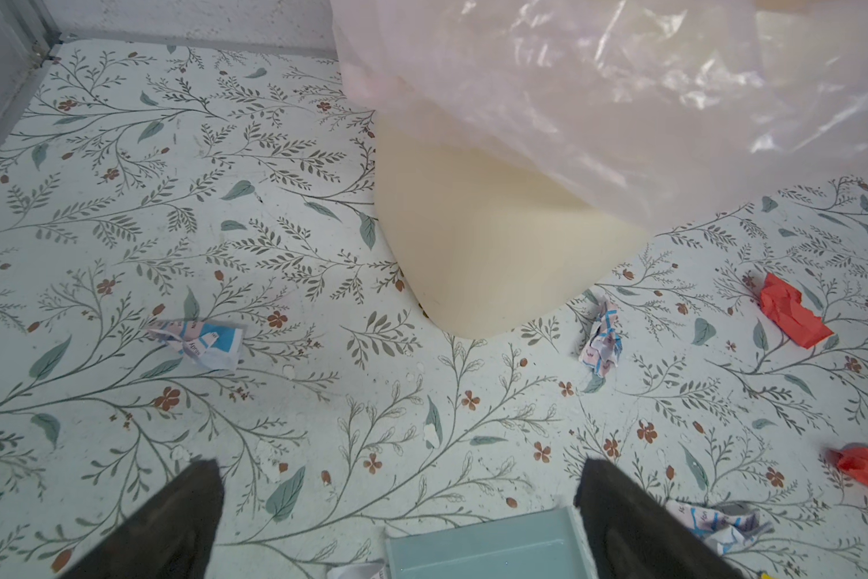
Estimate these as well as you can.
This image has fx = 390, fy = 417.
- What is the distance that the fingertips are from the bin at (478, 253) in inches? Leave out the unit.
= 5.6
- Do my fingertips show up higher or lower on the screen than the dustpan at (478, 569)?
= higher
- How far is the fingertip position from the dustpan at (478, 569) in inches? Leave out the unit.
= 8.6
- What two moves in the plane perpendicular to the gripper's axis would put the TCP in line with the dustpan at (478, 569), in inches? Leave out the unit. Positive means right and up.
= [2.1, -7.7]
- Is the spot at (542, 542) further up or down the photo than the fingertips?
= down
